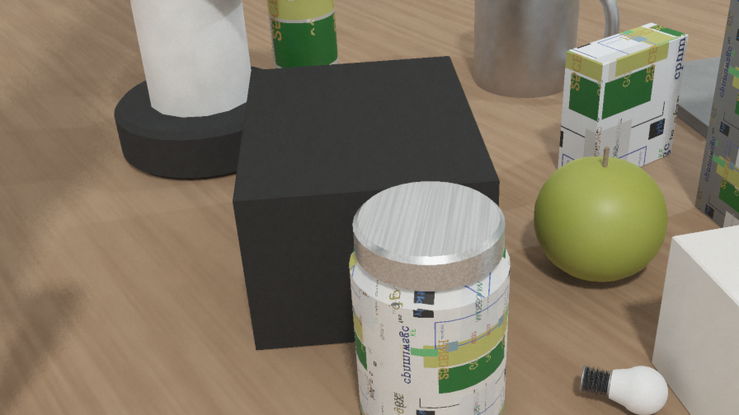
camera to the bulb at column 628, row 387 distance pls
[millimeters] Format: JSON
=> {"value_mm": 348}
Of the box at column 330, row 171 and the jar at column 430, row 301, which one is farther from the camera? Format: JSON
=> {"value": "box"}
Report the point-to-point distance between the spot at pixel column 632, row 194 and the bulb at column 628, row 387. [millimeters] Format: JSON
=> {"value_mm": 98}
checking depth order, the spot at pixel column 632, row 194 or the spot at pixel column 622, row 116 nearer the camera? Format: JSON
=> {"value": "spot at pixel column 632, row 194"}
